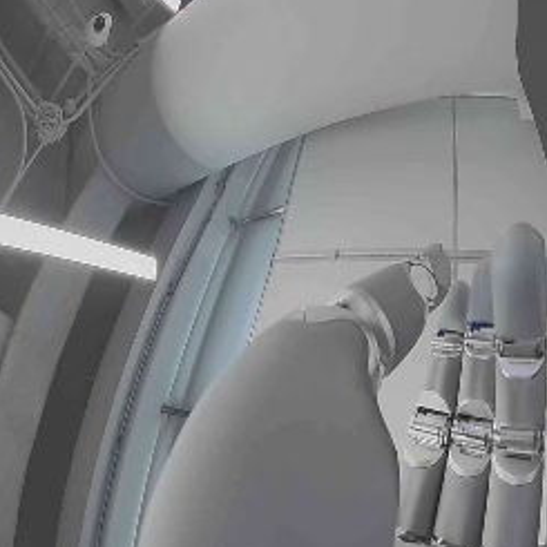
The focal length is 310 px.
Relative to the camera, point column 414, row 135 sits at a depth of 4.7ft.
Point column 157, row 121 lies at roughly 5.2ft from the camera.
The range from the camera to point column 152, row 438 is 5.0ft.
